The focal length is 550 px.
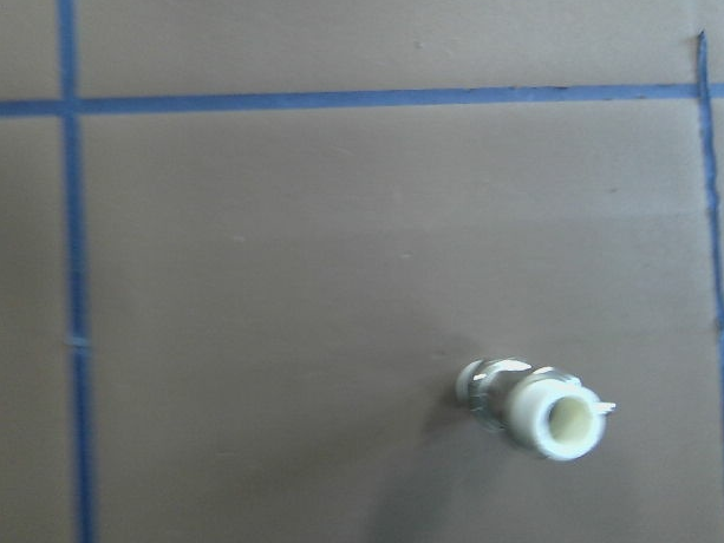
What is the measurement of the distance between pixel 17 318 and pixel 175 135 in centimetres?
13.4

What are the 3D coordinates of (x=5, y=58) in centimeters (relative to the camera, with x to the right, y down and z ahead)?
(-20.0, -11.9, 30.4)

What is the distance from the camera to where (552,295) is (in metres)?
0.347

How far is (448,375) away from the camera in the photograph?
0.335 metres

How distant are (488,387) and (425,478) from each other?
0.072 m

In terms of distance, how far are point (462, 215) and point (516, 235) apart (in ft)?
0.122

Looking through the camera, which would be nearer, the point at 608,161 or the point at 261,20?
the point at 261,20

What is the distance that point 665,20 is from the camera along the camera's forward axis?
36.6 cm

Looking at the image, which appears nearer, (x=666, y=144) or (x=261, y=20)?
(x=261, y=20)

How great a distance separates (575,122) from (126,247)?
0.938ft

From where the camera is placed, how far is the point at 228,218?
0.319 m

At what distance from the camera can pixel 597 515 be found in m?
0.346

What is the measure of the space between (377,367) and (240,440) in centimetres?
9.0

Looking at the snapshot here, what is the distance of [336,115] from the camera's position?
331 mm

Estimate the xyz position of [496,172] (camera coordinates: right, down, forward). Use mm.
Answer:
(84, -62, 345)

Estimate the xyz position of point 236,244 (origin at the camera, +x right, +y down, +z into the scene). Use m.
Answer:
(-0.073, -0.015, 0.319)

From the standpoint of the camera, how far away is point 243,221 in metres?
0.320

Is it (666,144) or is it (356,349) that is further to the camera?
(666,144)

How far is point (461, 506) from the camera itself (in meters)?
0.333

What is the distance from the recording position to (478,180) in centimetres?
34.3

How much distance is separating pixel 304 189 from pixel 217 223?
54mm
